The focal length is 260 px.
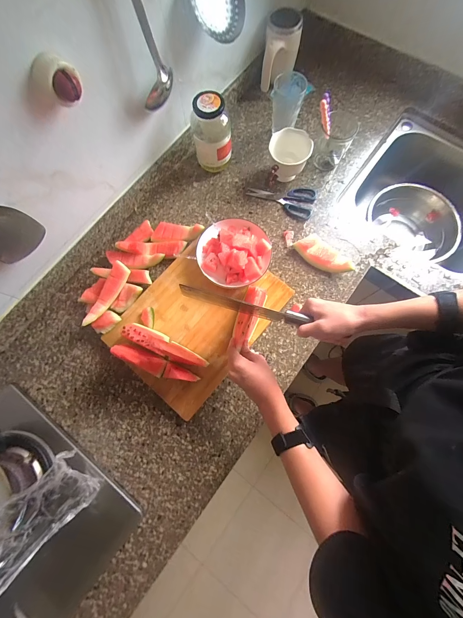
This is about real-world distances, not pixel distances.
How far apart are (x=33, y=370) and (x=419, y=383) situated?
754 mm

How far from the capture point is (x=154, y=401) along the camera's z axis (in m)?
0.572

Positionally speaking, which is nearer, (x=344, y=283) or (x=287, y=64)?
(x=344, y=283)

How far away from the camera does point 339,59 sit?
2.566 feet

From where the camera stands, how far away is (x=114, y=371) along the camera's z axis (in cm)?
58.7

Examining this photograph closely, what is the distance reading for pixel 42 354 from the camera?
60.3cm

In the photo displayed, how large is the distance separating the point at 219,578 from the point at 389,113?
1.932m

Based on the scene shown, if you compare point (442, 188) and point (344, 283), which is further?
point (442, 188)

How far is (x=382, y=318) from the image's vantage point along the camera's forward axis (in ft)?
1.268

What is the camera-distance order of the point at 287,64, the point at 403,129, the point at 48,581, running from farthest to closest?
the point at 403,129, the point at 287,64, the point at 48,581

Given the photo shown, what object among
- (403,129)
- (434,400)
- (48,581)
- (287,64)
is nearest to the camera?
(434,400)

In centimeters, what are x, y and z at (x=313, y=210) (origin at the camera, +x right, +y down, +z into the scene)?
(21.5, -25.9, 67.9)

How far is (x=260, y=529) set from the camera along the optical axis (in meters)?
1.204

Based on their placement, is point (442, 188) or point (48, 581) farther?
point (442, 188)

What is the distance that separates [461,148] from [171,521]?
4.033 feet

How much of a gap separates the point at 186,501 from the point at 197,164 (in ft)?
2.669

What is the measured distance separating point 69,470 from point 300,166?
839mm

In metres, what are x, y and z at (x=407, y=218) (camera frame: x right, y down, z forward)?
(0.600, -0.307, 0.876)

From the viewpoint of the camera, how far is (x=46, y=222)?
523 millimetres

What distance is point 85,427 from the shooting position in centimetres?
56.4

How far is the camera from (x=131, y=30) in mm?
426

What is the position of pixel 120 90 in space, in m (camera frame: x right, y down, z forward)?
(-0.213, -0.420, 0.495)

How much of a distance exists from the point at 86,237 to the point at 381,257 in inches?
28.45
